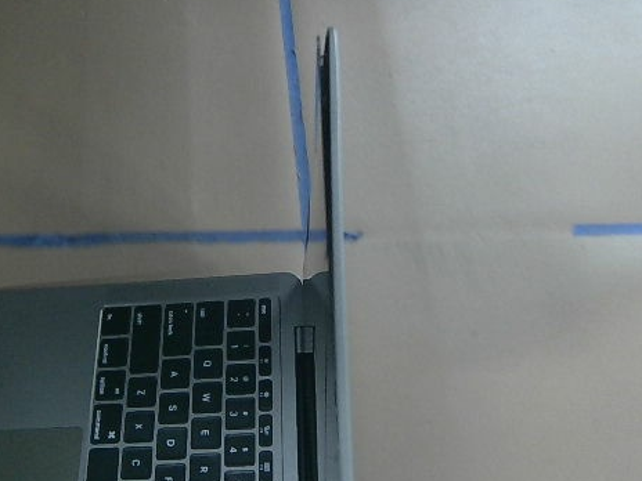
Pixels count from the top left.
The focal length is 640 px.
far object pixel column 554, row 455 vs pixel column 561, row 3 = pixel column 561, row 3
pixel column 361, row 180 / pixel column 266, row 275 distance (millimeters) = 119
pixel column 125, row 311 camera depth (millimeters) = 394
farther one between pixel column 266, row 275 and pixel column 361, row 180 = pixel column 361, row 180
